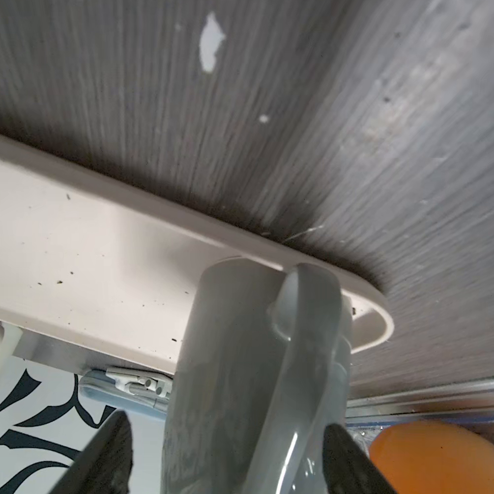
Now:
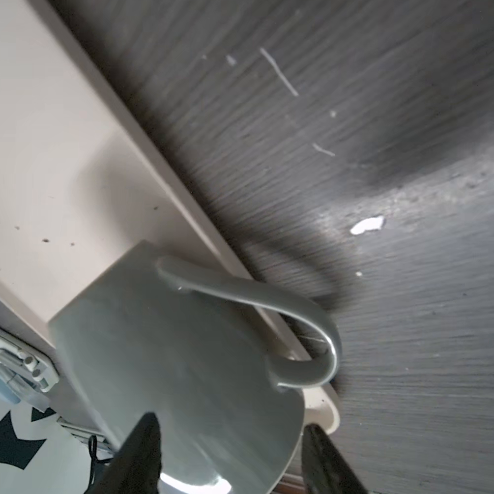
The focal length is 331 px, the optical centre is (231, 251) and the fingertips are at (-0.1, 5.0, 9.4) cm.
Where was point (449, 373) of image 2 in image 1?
[483, 171]
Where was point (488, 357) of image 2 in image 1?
out of view
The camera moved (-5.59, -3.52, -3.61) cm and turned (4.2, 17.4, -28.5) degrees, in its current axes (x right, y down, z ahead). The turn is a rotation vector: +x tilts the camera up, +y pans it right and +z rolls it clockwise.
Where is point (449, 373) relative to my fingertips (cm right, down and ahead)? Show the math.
Match in image 1: (483, 171)
Lens distortion: small
With the camera's turn undone = (483, 171) rotated by (-4.2, -17.4, 28.5) degrees = (354, 292)
Parallax in x = 354 − 449 = -95 px
Pixels from centre = 354 − 231 = 123 px
Depth = (focal length × move right − pixels from centre × move ahead) ÷ parallax = (331 × (-5.59) − 123 × (-3.61)) ÷ (-95) = (-1850.29 − (-444.03)) ÷ (-95) = -1406.26 ÷ (-95) = 14.8 cm
Right of the camera ≈ 9.8 cm
Down from the camera ≈ 5.2 cm
Offset = (right, down, depth) − fingertips = (9.8, 5.2, 14.8) − (-0.1, 5.0, 9.4) = (9.9, 0.2, 5.4) cm
Between the fingers? no
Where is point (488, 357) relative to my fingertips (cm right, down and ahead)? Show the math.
Match in image 1: out of view, so can't triangulate
Depth ≈ 12.9 cm
Right of the camera ≈ 10.1 cm
Down from the camera ≈ 3.9 cm
Offset = (right, down, depth) − fingertips = (10.1, 3.9, 12.9) − (-0.1, 5.0, 9.4) = (10.2, -1.1, 3.5) cm
Between the fingers? no
